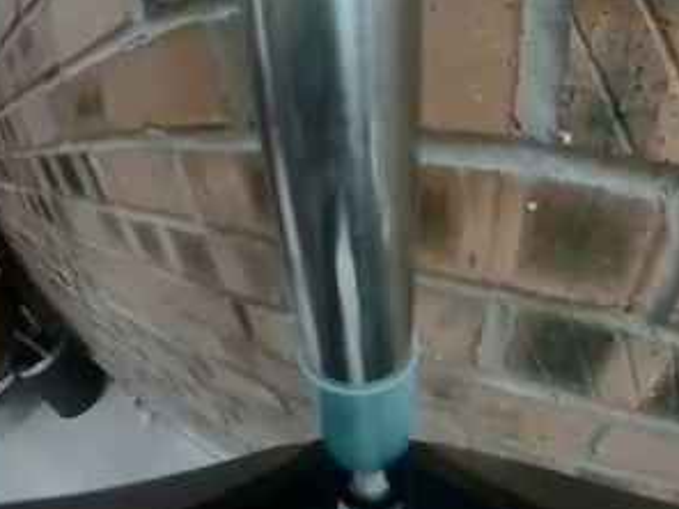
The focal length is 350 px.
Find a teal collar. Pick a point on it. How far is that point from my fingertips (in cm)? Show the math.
Where the fingertips would meet: pixel (352, 438), depth ~ 10.7 cm
Teal collar: pixel (358, 416), depth ~ 8.0 cm
Ahead = object depth - fingertip depth = 8.0 - 10.7 = -2.7 cm
Right of the fingertips ~ 0.3 cm
Down from the fingertips ~ -1.9 cm
Distance = sqrt(ahead**2 + right**2 + down**2) = sqrt((-2.7)**2 + 0.3**2 + (-1.9)**2) = 3.3 cm
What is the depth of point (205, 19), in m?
0.121
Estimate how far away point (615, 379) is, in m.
0.142
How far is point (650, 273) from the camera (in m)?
0.107
